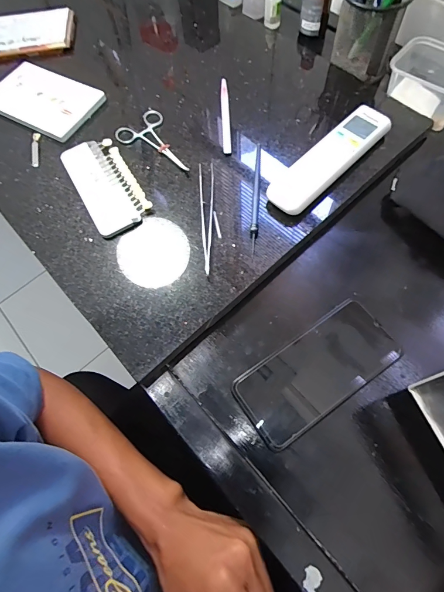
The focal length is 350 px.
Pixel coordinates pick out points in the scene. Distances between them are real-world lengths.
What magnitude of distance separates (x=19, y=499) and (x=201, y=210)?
30.8cm

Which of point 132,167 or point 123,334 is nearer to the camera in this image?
point 123,334

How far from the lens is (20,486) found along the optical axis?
22.8cm

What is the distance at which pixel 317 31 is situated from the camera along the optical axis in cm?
54.1

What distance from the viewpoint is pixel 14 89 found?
1.633 ft

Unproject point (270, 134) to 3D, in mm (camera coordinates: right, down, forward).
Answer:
(62, -207, 451)

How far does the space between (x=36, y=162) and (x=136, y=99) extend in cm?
16.2

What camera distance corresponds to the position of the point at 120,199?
0.410 metres

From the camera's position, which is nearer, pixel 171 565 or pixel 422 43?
pixel 171 565

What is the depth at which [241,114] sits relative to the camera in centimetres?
46.7

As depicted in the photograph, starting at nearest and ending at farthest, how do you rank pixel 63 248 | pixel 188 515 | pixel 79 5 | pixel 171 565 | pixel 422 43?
pixel 171 565, pixel 188 515, pixel 63 248, pixel 422 43, pixel 79 5

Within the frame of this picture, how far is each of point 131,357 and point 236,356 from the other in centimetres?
10.5

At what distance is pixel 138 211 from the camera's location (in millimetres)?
407

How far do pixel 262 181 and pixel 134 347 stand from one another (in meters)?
0.239

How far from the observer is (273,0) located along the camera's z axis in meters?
0.539

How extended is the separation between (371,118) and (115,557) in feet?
1.748

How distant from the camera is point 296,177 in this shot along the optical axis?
400 mm

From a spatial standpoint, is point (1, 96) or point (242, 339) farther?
point (1, 96)

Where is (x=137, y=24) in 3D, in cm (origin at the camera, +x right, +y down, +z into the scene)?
(-19.3, -61.9, 80.3)

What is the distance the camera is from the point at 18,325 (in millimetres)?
1374

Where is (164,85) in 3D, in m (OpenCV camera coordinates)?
(-0.082, -0.298, 0.497)

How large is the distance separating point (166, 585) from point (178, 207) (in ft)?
1.190

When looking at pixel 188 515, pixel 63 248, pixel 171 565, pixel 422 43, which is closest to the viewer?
pixel 171 565
